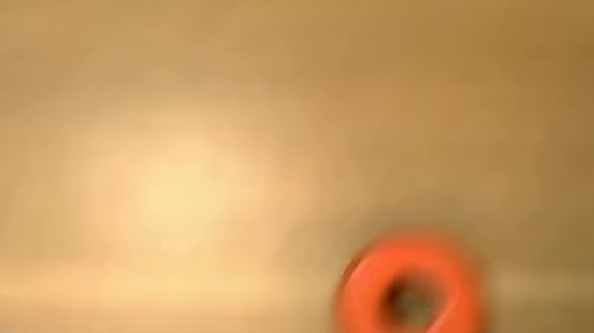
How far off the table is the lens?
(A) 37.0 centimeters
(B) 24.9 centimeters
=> (B)
